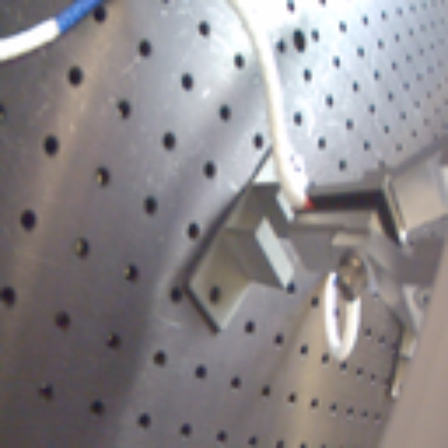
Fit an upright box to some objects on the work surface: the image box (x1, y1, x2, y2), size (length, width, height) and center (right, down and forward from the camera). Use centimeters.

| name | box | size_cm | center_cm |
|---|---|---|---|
| gray metal bracket | [189, 161, 294, 329] | [6.9, 3.0, 2.9] | [1.6, 0.9, 18.5] |

